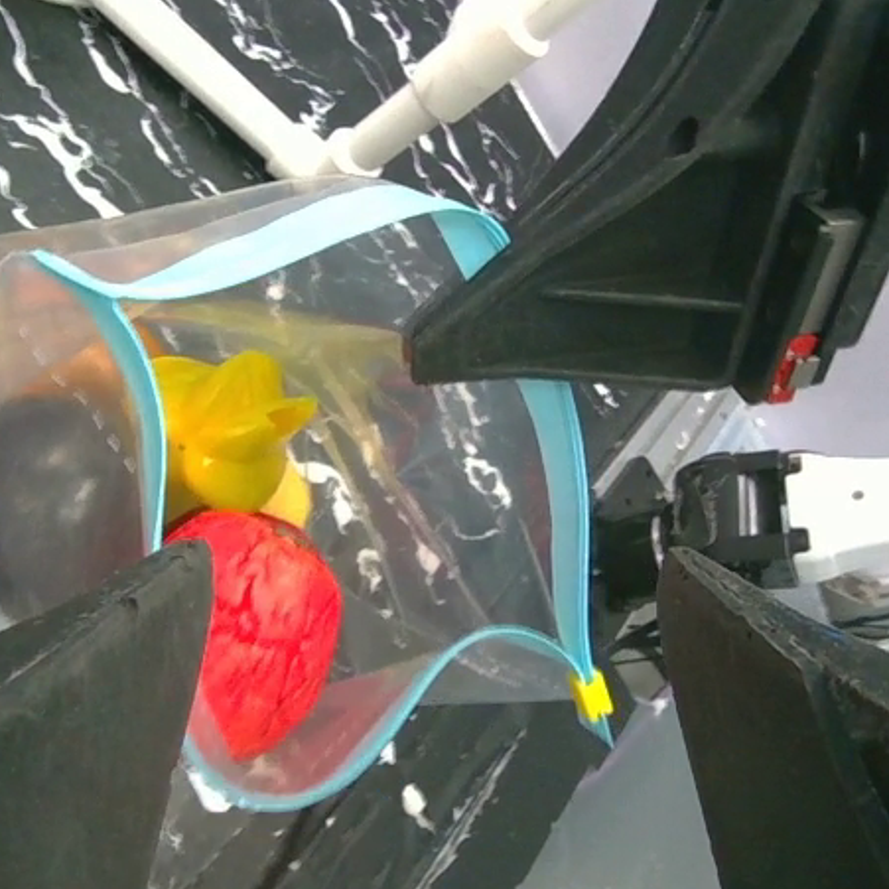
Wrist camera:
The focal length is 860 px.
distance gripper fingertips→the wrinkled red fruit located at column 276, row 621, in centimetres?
9.0
